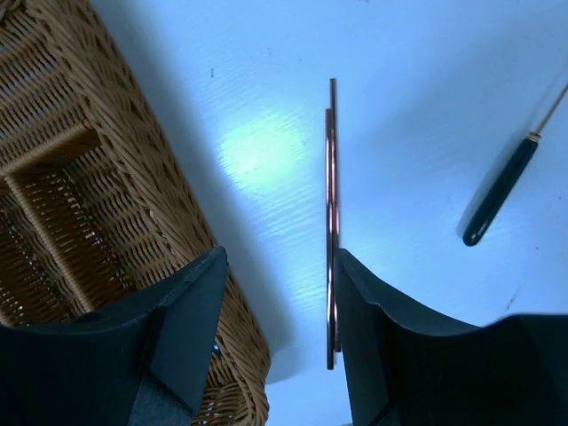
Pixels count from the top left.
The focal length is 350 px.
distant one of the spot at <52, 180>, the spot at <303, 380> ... spot at <303, 380>
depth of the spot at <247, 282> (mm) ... 310
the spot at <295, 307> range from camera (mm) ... 310
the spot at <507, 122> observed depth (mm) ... 237
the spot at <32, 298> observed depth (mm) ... 316
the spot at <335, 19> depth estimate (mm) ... 236
